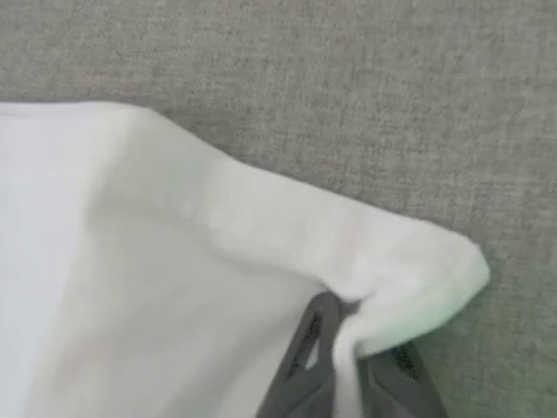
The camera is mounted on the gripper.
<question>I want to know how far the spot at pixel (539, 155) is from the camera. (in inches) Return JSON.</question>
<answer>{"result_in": 3.8}</answer>
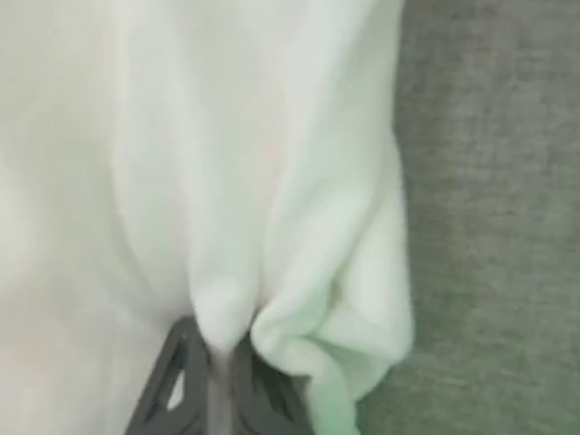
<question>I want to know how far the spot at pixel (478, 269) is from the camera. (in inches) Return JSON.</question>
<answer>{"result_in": 3.1}</answer>
